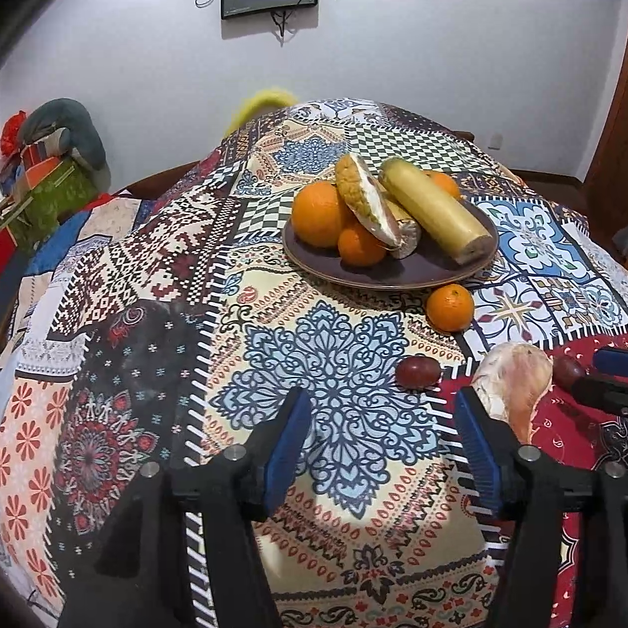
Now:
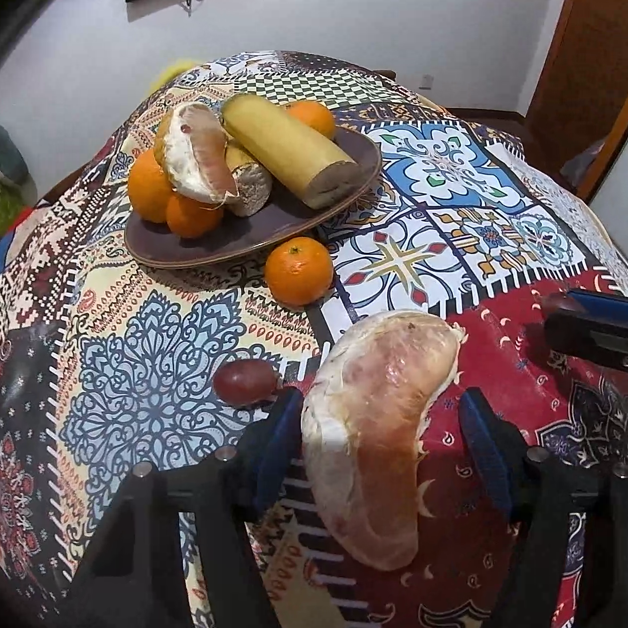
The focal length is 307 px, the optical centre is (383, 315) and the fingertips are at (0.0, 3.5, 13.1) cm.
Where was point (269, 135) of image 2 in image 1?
[429, 201]
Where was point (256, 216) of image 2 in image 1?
[405, 260]
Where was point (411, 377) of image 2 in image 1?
[530, 381]
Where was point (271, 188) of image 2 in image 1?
[419, 240]
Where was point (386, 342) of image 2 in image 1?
[517, 358]
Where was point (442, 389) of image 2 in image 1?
[543, 394]
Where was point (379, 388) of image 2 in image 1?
[515, 384]
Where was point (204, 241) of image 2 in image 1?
[367, 271]
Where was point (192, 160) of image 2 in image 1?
[380, 209]
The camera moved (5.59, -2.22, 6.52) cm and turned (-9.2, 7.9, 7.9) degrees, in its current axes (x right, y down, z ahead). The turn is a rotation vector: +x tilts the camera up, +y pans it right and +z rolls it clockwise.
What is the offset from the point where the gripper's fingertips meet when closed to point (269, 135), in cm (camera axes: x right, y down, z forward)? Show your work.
Same point in image 1: (429, 201)
Lens distortion: too large to triangulate
Estimated depth ≈ 14.3 cm
Right of the camera ≈ -6.5 cm
Down from the camera ≈ -10.2 cm
From the fingertips = (right, down, depth) - fingertips = (-6.5, -10.2, 14.3) - (0.0, 3.5, 13.1) = (-6.5, -13.7, 1.2) cm
Is that point where the fingertips would close? no
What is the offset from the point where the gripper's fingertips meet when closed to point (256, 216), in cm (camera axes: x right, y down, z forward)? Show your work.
Same point in image 1: (405, 260)
Lens distortion: too large to triangulate
Estimated depth ≈ 17.4 cm
Right of the camera ≈ -8.0 cm
Down from the camera ≈ -6.2 cm
From the fingertips = (right, down, depth) - fingertips = (-8.0, -6.2, 17.4) - (0.0, 3.5, 13.1) = (-8.0, -9.7, 4.3) cm
Is that point where the fingertips would close? no
